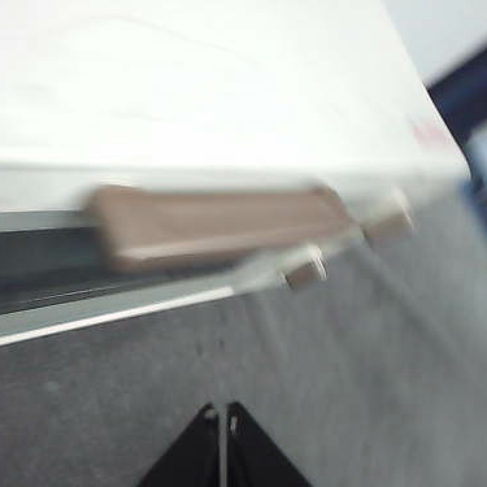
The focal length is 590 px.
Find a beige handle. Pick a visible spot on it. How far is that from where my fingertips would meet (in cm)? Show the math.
Where the fingertips would meet: pixel (228, 421), depth ≈ 12.3 cm
Beige handle: pixel (216, 224), depth ≈ 20.9 cm
Forward = object depth - fingertip depth = 20.9 - 12.3 = 8.6 cm
Right of the fingertips ≈ -0.4 cm
Down from the fingertips ≈ -5.0 cm
Distance = √(forward² + right² + down²) = √(8.6² + (-0.4)² + (-5.0)²) = 10.0 cm
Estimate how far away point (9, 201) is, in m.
0.172
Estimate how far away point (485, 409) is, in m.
0.685
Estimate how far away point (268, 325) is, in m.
0.508
